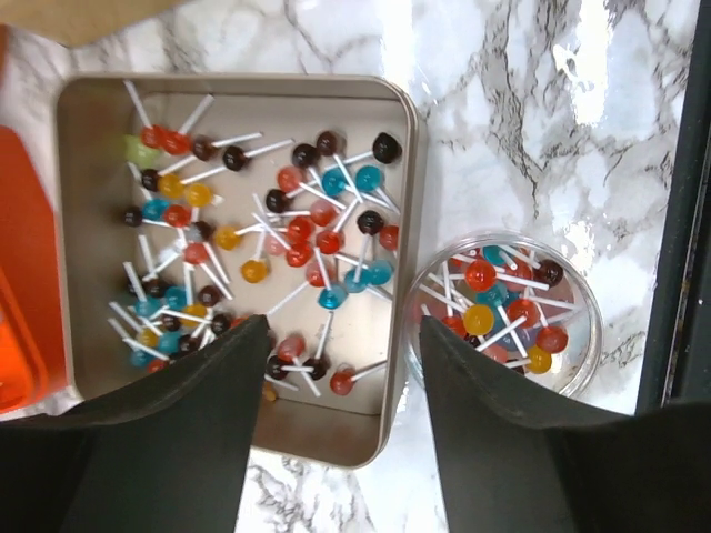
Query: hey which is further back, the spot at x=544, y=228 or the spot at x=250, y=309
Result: the spot at x=250, y=309
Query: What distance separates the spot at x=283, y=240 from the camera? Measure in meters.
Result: 0.254 m
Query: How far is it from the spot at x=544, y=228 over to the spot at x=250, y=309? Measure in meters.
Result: 0.178 m
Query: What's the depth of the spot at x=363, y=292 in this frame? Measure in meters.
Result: 0.256 m
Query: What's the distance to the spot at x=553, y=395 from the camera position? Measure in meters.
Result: 0.081 m
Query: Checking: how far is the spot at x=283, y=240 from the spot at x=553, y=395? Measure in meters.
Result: 0.195 m
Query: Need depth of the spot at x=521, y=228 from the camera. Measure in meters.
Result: 0.229 m
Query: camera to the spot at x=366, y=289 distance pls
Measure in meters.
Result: 0.252 m
